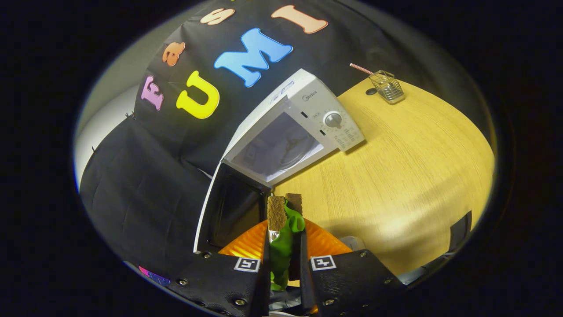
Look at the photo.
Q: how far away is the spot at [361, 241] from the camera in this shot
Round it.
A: ~22 cm
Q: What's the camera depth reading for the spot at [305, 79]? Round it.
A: ~26 cm
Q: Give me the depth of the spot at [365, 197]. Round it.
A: ~28 cm
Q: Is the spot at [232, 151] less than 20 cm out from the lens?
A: no
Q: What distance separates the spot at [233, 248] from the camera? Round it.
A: ~8 cm
